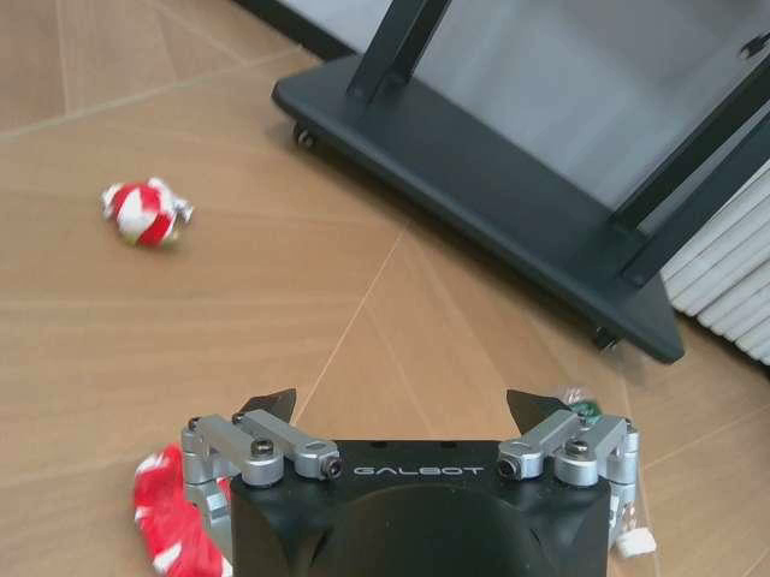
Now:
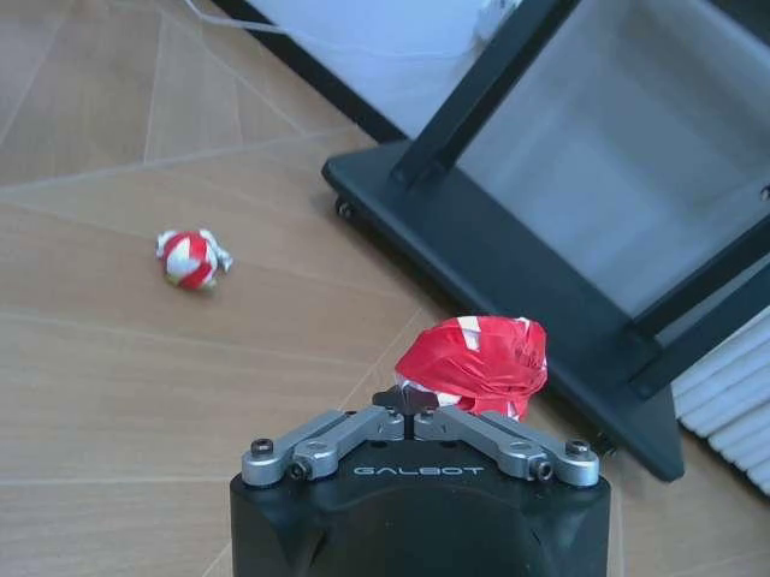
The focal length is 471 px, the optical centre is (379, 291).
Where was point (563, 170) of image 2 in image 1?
[528, 63]
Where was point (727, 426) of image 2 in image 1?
[715, 301]
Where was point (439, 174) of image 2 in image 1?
[398, 87]
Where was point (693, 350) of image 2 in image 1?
[683, 230]
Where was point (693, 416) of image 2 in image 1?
[683, 297]
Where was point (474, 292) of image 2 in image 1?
[458, 207]
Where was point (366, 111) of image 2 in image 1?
[307, 28]
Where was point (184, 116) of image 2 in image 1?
[104, 56]
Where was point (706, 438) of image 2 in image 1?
[696, 316]
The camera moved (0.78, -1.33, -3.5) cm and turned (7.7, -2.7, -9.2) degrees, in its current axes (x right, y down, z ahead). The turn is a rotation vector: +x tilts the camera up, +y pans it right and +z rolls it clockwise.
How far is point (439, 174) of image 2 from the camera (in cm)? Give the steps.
In image 1: (398, 87)
Lens distortion: small
Without the rotation = (398, 87) rotated by (-7.7, 2.7, 9.2) degrees = (445, 165)
Disparity in y = 165 - 174 = -9 px, too small to triangulate
Depth by eye ≈ 92.1 cm
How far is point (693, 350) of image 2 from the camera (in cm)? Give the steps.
In image 1: (683, 230)
Lens distortion: small
Without the rotation = (683, 230) rotated by (-7.7, 2.7, 9.2) degrees = (716, 345)
Disparity in x = 716 - 693 = 23 px
Pixels from centre = 716 - 379 = 337 px
Depth = (focal length * move right - pixels from centre * move ahead) / disparity = (471 * 0.78 - 337 * (-3.5)) / 23 = (367.38 - (-1179.5)) / 23 = 1546.88 / 23 = 67.3 cm
